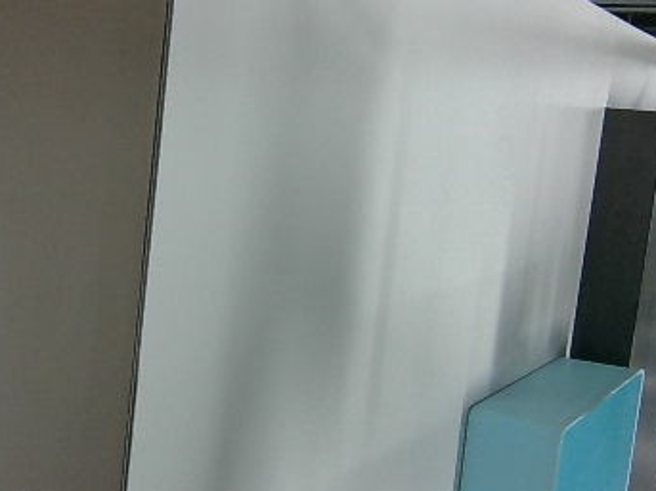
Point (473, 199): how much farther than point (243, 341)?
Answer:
Close to 275 millimeters.
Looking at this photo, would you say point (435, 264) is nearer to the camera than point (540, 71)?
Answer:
yes
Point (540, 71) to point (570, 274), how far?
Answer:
Looks like 291 millimeters.
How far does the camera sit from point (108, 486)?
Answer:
Point (108, 486) sits about 503 millimeters away.
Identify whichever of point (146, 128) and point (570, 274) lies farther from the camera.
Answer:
It's point (570, 274).
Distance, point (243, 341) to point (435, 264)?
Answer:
Around 277 millimeters.
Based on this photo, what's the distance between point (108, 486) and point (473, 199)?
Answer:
Somewhere around 490 millimeters.
